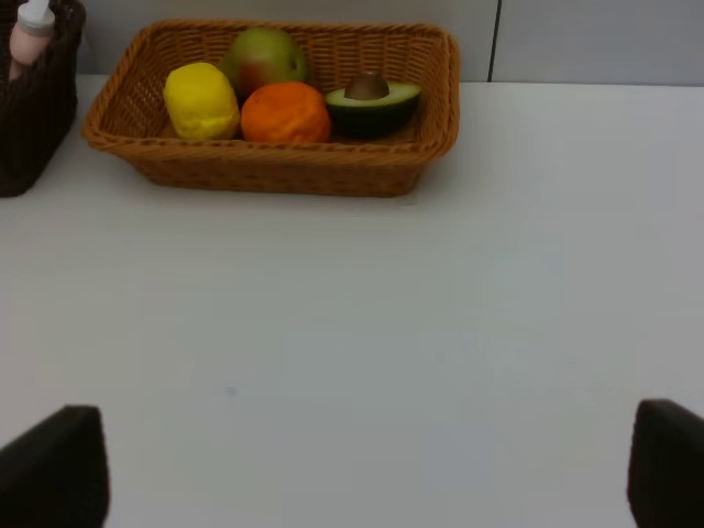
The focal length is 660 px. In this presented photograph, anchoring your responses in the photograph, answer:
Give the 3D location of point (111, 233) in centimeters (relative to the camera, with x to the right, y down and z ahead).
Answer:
(-19.6, -2.9, 54.6)

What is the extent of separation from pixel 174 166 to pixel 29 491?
0.47m

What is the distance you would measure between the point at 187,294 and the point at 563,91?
1.364 ft

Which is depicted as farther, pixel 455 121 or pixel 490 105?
pixel 490 105

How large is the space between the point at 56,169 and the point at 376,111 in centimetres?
29.4

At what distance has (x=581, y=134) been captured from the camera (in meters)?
0.61

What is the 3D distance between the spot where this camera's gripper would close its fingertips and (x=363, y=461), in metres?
0.30

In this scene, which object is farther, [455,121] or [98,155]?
[98,155]

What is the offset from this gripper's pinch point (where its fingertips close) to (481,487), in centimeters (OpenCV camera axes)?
(7.1, 9.6, 26.9)

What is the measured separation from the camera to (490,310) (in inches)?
18.79

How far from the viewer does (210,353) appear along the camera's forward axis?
1.512 ft

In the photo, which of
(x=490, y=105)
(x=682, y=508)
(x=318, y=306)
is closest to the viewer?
(x=682, y=508)

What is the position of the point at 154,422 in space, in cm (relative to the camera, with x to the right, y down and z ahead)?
(-12.6, 9.8, 42.6)

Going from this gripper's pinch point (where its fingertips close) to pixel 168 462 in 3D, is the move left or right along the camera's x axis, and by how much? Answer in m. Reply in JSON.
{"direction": "left", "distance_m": 0.116}

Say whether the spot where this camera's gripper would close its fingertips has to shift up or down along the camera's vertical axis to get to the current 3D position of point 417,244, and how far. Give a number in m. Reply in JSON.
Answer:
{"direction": "up", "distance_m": 0.050}

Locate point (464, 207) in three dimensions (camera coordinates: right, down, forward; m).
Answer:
(0.094, -0.052, 0.552)

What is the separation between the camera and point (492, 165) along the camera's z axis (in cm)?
58.6

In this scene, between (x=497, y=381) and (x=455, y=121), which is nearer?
(x=497, y=381)

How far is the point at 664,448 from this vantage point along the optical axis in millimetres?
109

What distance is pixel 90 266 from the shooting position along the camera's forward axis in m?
0.52

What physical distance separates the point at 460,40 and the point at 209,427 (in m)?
0.43

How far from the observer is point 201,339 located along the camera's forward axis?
0.47 meters

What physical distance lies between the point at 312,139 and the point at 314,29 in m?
0.14

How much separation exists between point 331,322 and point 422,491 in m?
0.14

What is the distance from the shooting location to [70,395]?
0.44 m

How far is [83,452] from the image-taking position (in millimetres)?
107

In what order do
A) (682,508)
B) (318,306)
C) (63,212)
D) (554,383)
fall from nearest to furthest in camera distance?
1. (682,508)
2. (554,383)
3. (318,306)
4. (63,212)
